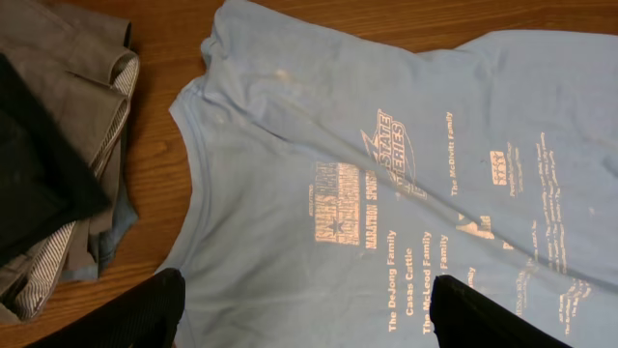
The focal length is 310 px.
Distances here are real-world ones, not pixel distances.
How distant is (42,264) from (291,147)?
0.779 ft

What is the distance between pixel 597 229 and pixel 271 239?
0.397 meters

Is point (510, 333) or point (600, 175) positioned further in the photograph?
point (600, 175)

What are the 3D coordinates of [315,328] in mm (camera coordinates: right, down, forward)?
(6, 166, 338)

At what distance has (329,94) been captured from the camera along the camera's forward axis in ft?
1.177

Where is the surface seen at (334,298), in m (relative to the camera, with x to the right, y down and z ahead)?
(0.027, 0.135, 0.343)

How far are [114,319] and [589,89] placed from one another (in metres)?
0.533

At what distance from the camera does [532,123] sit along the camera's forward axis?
383 millimetres

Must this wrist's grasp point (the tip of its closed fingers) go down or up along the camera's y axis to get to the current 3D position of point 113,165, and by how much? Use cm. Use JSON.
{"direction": "up", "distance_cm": 4.2}

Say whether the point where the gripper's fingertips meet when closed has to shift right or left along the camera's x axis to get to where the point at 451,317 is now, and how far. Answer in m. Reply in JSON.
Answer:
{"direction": "right", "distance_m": 0.038}

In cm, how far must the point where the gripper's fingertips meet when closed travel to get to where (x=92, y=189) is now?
21.1

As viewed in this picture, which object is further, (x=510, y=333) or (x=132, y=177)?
(x=132, y=177)

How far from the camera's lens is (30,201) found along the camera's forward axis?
19.6 centimetres

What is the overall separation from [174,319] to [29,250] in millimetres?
215

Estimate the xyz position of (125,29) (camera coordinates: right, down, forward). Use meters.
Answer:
(-0.169, -0.132, 0.283)

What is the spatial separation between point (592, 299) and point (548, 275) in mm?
62

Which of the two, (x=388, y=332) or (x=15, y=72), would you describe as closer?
(x=15, y=72)

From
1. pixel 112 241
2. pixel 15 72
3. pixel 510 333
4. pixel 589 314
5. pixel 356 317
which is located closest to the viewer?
pixel 510 333

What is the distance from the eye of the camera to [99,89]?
24.5 cm

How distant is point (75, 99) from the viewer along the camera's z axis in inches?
9.49

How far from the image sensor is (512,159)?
37.7 cm

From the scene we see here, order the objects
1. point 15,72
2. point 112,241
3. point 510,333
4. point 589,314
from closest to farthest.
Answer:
point 510,333 < point 15,72 < point 112,241 < point 589,314

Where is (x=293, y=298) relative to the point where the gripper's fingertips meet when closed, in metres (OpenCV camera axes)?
(-0.017, 0.099, 0.243)

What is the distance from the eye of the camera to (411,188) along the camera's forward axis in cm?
36.1

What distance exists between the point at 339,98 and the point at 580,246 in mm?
344

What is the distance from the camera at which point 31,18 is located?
0.809 feet

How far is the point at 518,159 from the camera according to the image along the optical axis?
14.86 inches
